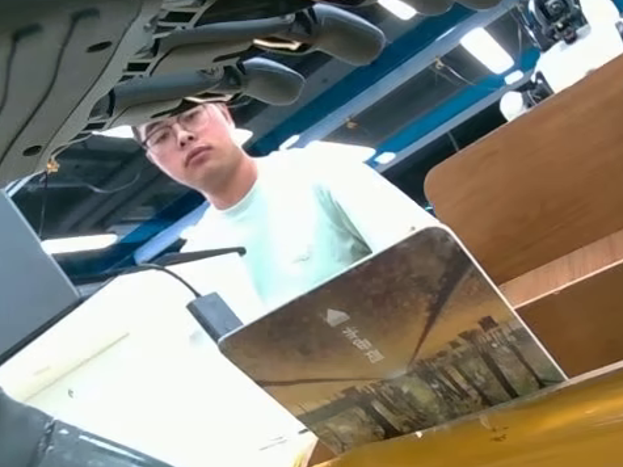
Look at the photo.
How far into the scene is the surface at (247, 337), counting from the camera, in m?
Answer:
0.102m
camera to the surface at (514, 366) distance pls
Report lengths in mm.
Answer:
88mm
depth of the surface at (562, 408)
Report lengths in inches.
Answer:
3.2in
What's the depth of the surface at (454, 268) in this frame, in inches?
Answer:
3.2in
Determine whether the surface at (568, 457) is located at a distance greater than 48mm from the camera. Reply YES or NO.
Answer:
YES
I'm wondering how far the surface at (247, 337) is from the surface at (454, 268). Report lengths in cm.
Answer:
4.0cm
